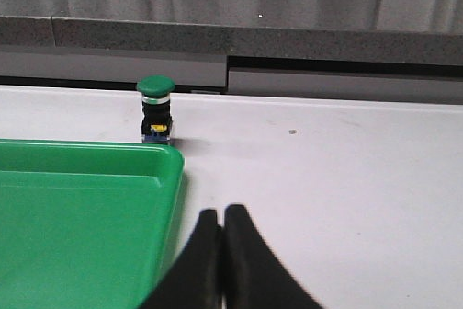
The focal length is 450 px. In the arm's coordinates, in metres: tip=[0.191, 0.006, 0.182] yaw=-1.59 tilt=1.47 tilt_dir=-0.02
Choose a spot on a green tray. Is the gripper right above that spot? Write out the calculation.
Green tray: pixel (50, 232)
Going straight down, the gripper lands: below the picture
Gap right in the picture ≈ -0.143 m
Gap up in the picture ≈ 0.203 m
Picture right, in the arm's axes = (cos(yaw), sin(yaw)) = (cos(-1.59), sin(-1.59)) = (-0.019, -1.000)
Picture up, in the arm's axes = (-sin(yaw), cos(yaw)) = (1.000, -0.019)
Move = gap right * picture right + gap up * picture up = -0.143 * (-0.019, -1.000) + 0.203 * (1.000, -0.019) = (0.206, 0.139) m
New position = tip + move = (0.191, 0.006) + (0.206, 0.139) = (0.397, 0.145) m
Distance to move = sqrt(0.206^2 + 0.139^2) = 0.249 m
Lined up (within 0.02 m)? 0.249 >= 0.02, so no
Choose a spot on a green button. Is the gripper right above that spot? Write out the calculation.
Green button: pixel (155, 86)
Going straight down, the gripper lands: below the picture
Gap right in the picture ≈ -0.068 m
Gap up in the picture ≈ 0.323 m
Picture right, in the arm's axes = (cos(yaw), sin(yaw)) = (cos(-1.59), sin(-1.59)) = (-0.019, -1.000)
Picture up, in the arm's axes = (-sin(yaw), cos(yaw)) = (1.000, -0.019)
Move = gap right * picture right + gap up * picture up = -0.068 * (-0.019, -1.000) + 0.323 * (1.000, -0.019) = (0.324, 0.062) m
New position = tip + move = (0.191, 0.006) + (0.324, 0.062) = (0.515, 0.068) m
Distance to move = sqrt(0.324^2 + 0.062^2) = 0.330 m
Lined up (within 0.02 m)? 0.330 >= 0.02, so no
